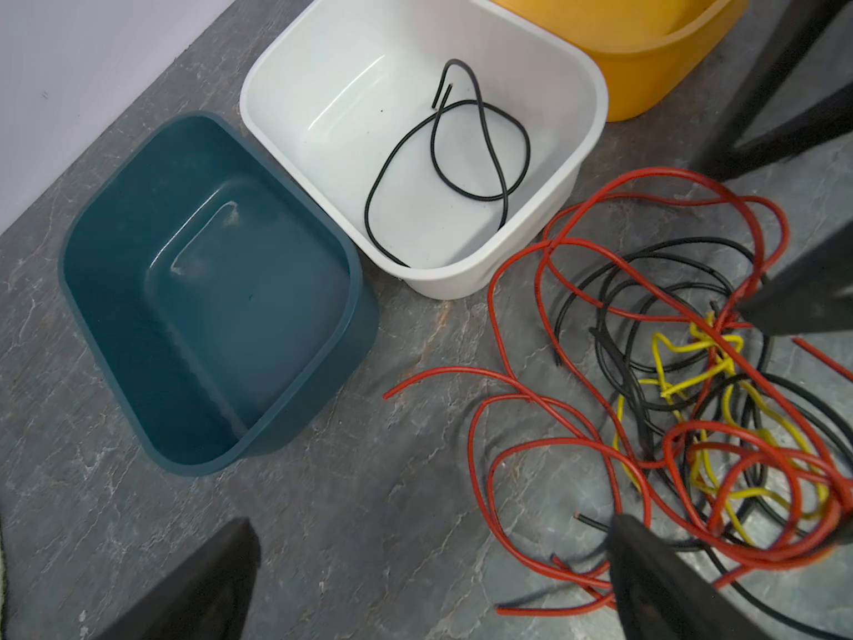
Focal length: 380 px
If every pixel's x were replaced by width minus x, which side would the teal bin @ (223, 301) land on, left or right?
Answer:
right
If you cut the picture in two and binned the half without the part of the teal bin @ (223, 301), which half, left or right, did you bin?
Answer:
right
